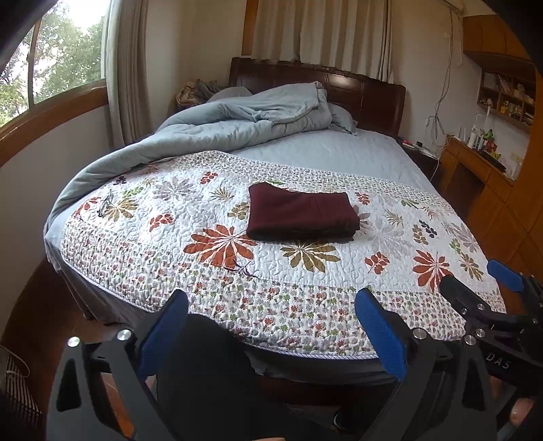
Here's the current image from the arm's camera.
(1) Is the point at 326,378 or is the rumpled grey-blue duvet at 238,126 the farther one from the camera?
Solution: The rumpled grey-blue duvet at 238,126.
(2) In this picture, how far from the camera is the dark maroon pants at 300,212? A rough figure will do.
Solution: 56 centimetres.
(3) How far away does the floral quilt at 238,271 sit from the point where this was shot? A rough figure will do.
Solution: 45 centimetres.
